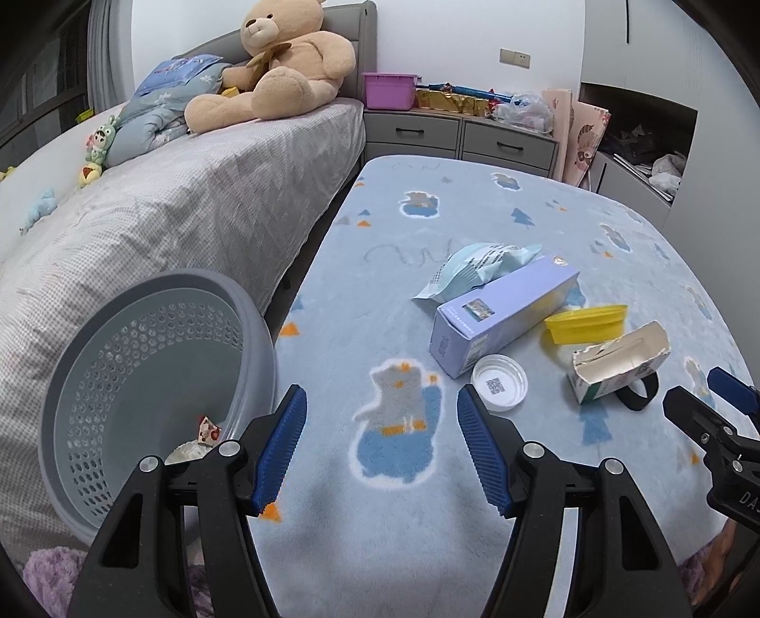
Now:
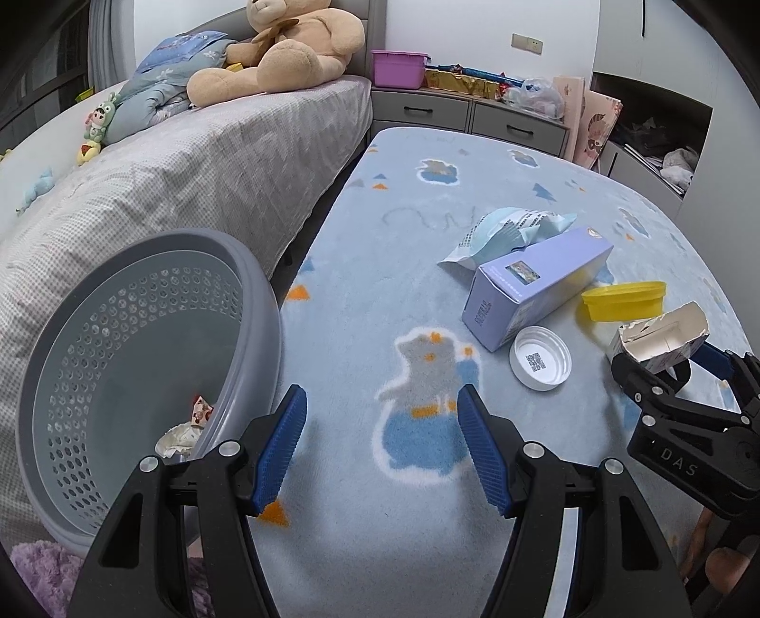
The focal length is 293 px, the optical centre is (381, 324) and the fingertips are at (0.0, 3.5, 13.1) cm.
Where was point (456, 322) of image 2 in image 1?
[423, 352]
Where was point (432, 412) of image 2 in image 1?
[399, 431]
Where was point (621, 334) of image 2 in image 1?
[574, 359]
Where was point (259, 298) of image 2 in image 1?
[256, 337]
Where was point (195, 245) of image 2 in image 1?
[198, 284]
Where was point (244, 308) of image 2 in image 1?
[244, 340]
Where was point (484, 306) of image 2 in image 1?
[444, 341]
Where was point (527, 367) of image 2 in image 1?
[486, 391]
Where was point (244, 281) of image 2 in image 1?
[242, 318]
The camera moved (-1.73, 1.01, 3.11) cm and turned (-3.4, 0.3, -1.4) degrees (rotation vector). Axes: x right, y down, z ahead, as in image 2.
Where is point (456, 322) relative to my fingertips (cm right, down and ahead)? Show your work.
Same point in image 1: (423, 352)
Lens distortion: small
Without the rotation = (423, 352) rotated by (3.4, -0.3, 1.4) degrees = (421, 336)
Shift in x = 421 - 456 = -35 px
Pixels from centre = 421 - 381 = 40 px
Depth = (focal length × move right - pixels from centre × move ahead) / shift = (293 × (-1.73) - 40 × 3.11) / (-35) = (-506.89 - 124.4) / (-35) = -631.29 / (-35) = 18.0 cm
Right of the camera = (x - centre x) × depth / focal length = (456 - 381) × 18.0 / 293 = 4.6 cm
Down from the camera = (y - centre y) × depth / focal length = (322 - 324) × 18.0 / 293 = -0.1 cm
Offset = (right, down, depth) - fingertips = (4.6, -0.1, 18.0) - (0.0, 3.5, 13.1) = (4.6, -3.6, 4.9) cm
If I closed now, would that point be between the fingertips? no
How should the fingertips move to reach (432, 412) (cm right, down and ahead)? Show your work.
Same point in image 1: (399, 431)
Lens distortion: small
Without the rotation = (399, 431) rotated by (3.4, -0.3, 1.4) degrees = (395, 412)
Shift in x = 395 - 432 = -37 px
Pixels from centre = 395 - 381 = 14 px
Depth = (focal length × move right - pixels from centre × move ahead) / shift = (293 × (-1.73) - 14 × 3.11) / (-37) = (-506.89 - 43.54) / (-37) = -550.43 / (-37) = 14.9 cm
Right of the camera ≈ 2.7 cm
Down from the camera ≈ 4.7 cm
Offset = (right, down, depth) - fingertips = (2.7, 4.7, 14.9) - (0.0, 3.5, 13.1) = (2.7, 1.2, 1.8) cm
If I closed now, would that point be between the fingertips? maybe
